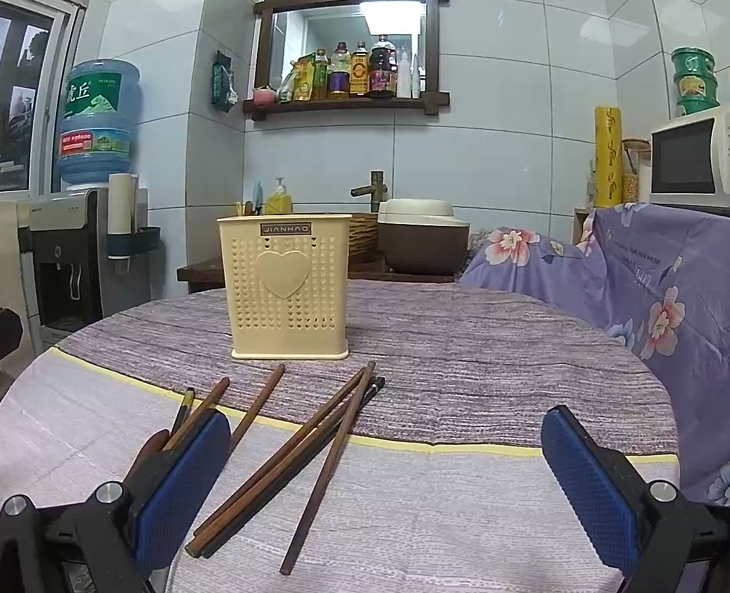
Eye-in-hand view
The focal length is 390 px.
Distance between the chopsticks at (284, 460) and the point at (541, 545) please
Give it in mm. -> roughly 167 mm
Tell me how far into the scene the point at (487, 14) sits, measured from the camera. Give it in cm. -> roughly 116.3 cm
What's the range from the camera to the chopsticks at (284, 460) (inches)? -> roughly 9.4 in
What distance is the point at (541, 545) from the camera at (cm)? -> roughly 15.7 cm
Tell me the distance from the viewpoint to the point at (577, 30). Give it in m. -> roughly 1.110 m
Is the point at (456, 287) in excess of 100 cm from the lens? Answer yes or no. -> no
